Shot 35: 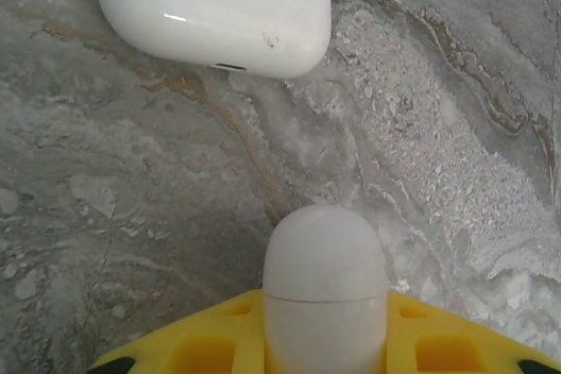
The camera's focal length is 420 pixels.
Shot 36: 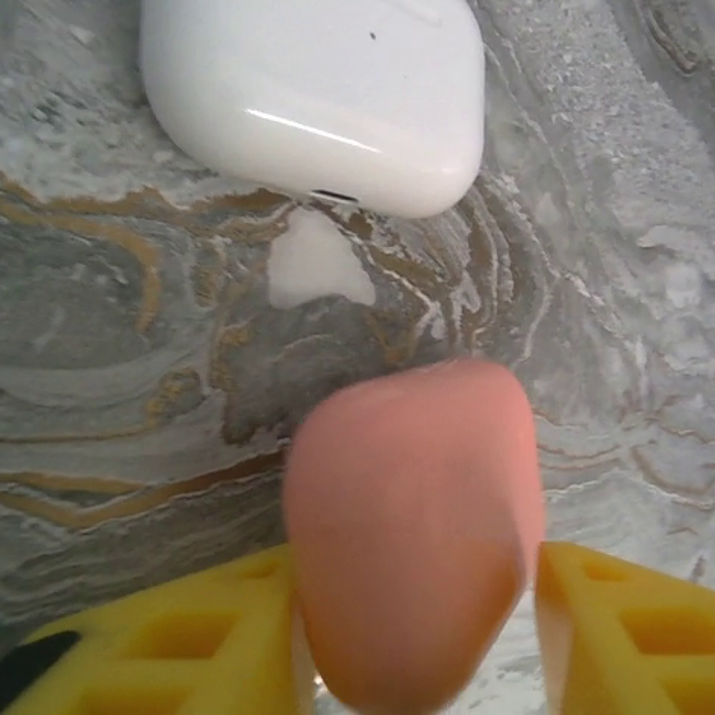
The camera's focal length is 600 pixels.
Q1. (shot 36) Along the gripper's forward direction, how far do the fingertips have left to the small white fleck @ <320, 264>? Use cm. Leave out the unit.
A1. 3.4

